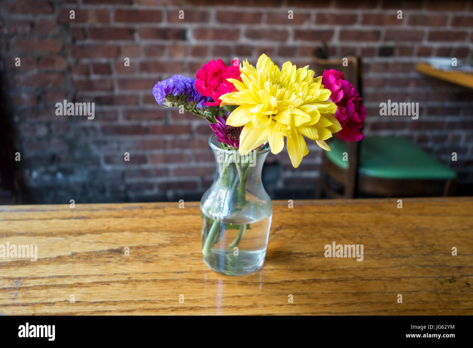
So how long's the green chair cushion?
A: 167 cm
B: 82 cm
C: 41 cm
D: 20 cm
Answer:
C
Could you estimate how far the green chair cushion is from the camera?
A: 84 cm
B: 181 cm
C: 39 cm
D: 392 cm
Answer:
B
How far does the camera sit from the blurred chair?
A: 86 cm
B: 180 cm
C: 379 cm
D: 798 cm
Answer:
B
